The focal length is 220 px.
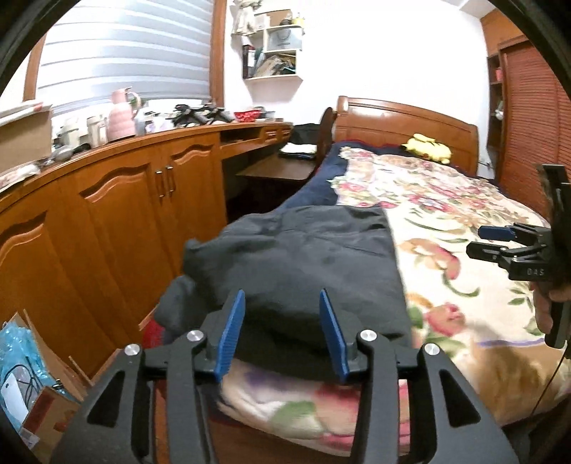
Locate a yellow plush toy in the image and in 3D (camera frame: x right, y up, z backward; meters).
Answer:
[426, 146], at (1.182, 0.751, -1.432)

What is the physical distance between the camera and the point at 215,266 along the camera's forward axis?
0.564ft

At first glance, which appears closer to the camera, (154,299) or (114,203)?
(114,203)

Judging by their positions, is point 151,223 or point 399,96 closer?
point 151,223

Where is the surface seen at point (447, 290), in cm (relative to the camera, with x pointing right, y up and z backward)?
(29.1, -9.5, -30.5)

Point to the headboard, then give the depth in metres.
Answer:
[403, 121], 1.582 metres

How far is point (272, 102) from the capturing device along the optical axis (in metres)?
1.940

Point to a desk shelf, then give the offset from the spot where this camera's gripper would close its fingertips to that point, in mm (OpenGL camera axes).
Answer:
(278,168), offset (-40, 479, -1238)

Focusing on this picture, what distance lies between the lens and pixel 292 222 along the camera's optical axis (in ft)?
1.160

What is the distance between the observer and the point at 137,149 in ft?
1.777

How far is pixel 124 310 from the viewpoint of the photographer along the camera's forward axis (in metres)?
0.584

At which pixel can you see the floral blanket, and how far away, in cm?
(446, 200), 77.2 cm

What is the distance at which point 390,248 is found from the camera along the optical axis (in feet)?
1.068

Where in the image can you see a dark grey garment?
[303,257]

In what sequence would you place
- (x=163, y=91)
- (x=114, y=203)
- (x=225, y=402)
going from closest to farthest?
1. (x=225, y=402)
2. (x=114, y=203)
3. (x=163, y=91)

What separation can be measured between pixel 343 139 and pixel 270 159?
0.734 m

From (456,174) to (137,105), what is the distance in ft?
6.879

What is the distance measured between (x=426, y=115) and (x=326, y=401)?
7.376ft

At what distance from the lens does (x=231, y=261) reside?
0.177 metres

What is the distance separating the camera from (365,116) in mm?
1682

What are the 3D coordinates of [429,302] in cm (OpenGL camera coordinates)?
(23.1, -10.4, -28.4)

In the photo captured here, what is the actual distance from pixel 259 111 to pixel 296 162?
61.5cm
